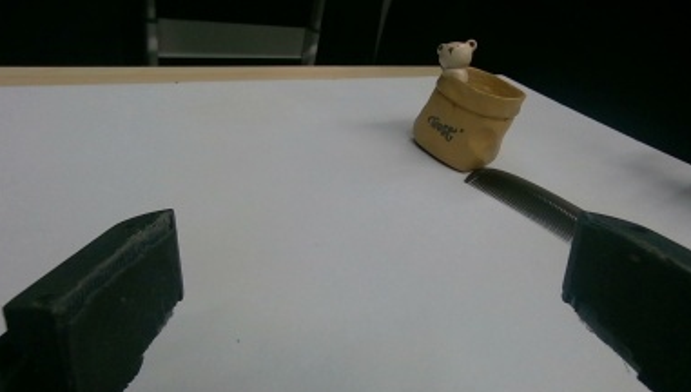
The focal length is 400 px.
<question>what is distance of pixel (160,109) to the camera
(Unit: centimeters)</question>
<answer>34.0 cm.</answer>
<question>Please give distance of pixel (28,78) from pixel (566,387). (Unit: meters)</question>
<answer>0.472 m.</answer>
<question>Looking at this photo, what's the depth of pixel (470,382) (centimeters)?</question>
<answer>19.6 cm.</answer>
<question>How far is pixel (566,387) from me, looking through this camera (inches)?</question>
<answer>8.2 in.</answer>
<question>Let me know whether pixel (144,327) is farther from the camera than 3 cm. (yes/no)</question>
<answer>Yes.</answer>
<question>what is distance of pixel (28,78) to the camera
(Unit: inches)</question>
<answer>13.6 in.</answer>
